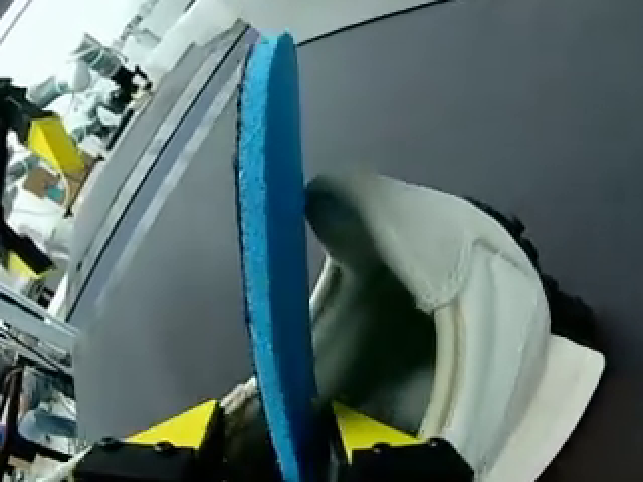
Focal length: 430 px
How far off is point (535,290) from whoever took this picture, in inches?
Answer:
4.6 inches.
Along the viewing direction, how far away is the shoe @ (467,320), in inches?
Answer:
4.0 inches.
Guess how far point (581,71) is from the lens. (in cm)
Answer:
20.1 centimetres.
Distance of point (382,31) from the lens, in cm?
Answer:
40.6 centimetres.
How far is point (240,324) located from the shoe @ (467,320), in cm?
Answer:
26.0 centimetres.
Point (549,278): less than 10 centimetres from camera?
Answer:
No.
